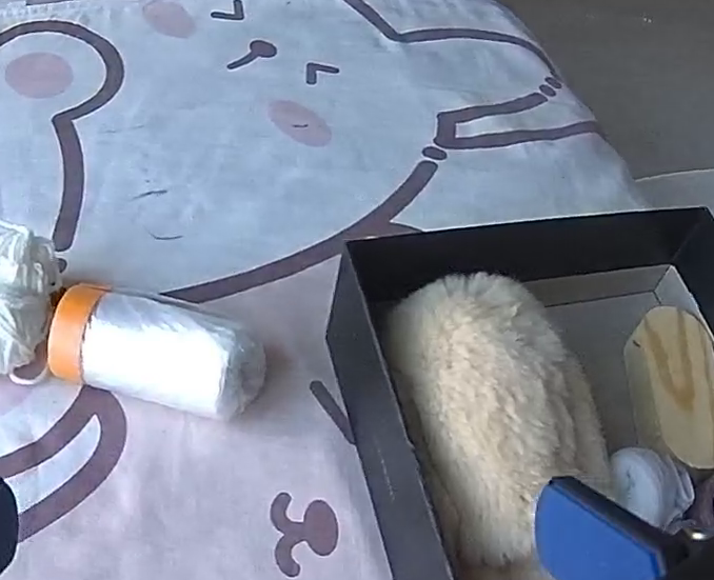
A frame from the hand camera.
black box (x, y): (509, 241)
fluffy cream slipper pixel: (488, 386)
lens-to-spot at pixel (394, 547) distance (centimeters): 30.3
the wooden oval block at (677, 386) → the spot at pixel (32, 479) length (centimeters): 30.0
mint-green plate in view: No.
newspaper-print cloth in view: No.
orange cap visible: Yes.
